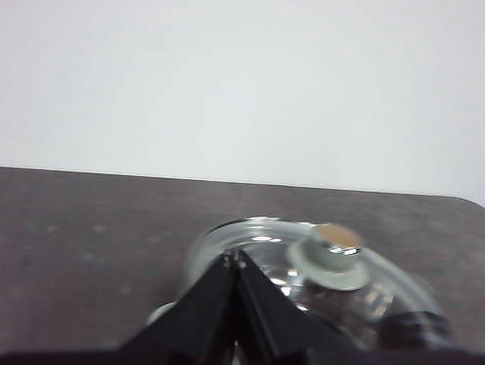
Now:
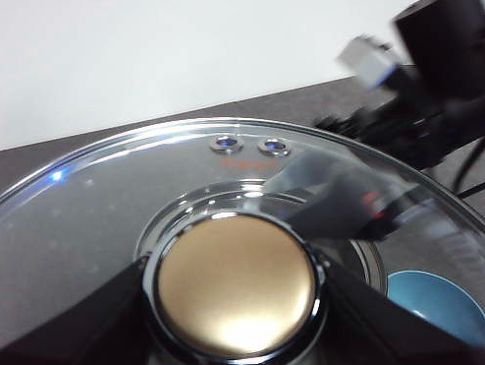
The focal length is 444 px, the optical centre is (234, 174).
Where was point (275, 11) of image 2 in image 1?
[345, 110]
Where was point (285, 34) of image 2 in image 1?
[349, 134]
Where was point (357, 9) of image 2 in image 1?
[421, 129]
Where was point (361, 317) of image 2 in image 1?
on the gripper
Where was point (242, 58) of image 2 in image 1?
[305, 146]
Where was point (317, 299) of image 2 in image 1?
on the gripper
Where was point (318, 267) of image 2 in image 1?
on the gripper
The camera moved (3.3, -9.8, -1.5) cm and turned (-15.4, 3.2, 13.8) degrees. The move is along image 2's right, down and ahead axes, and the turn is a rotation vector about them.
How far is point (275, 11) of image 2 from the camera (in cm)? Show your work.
In image 1: (345, 110)
Lens distortion: small
Without the rotation = (345, 110) rotated by (15.4, -3.2, -13.8) degrees = (293, -42)
Disparity in y = -42 − 11 = -53 px
Pixels from centre = -42 − 174 = -216 px
Depth = (focal length × move down − pixels from centre × move ahead) ÷ disparity = (444 × (-9.8) − (-216) × (-1.5)) ÷ (-53) = (-4351.2 − 324) ÷ (-53) = -4675.2 ÷ (-53) = 88.2 cm
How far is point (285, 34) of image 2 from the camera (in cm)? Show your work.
In image 1: (349, 134)
Lens distortion: small
Without the rotation = (349, 134) rotated by (15.4, -3.2, -13.8) degrees = (302, -16)
Disparity in y = -16 − 34 = -50 px
Pixels from centre = -16 − 174 = -190 px
Depth = (focal length × move down − pixels from centre × move ahead) ÷ disparity = (444 × (-9.8) − (-190) × (-1.5)) ÷ (-50) = (-4351.2 − 285) ÷ (-50) = -4636.2 ÷ (-50) = 92.7 cm
